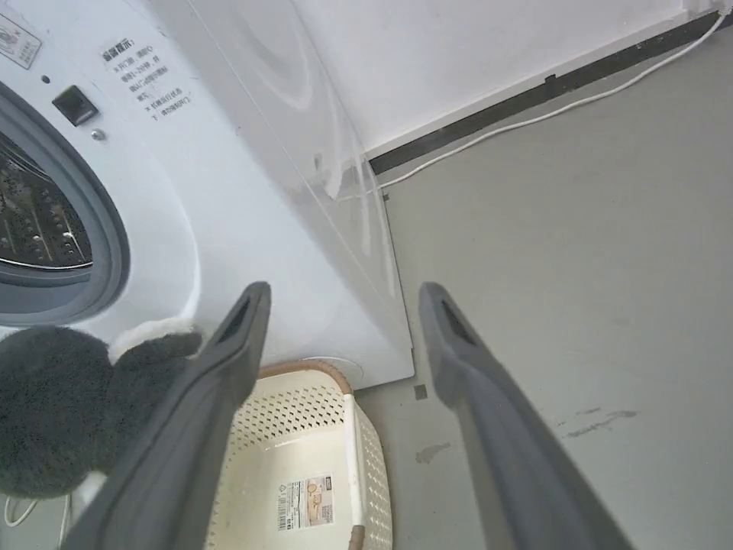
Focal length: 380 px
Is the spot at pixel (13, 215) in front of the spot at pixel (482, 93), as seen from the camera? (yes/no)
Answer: yes
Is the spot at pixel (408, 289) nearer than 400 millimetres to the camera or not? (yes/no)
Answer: no
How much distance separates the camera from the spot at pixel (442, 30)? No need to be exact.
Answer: The spot at pixel (442, 30) sits about 671 millimetres away.
